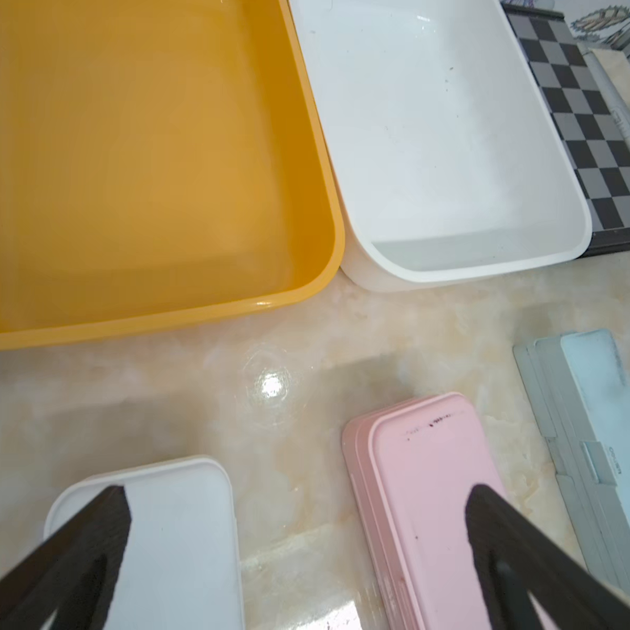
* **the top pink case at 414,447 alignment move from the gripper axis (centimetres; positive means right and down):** [7.4, 8.9]
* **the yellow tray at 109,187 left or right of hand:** left
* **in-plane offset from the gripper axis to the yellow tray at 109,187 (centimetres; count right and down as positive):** [-14.9, -4.2]
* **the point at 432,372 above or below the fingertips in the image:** above
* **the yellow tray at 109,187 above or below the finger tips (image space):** above
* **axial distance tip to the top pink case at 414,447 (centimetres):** 10.2
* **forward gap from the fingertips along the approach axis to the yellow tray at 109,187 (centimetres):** 22.5
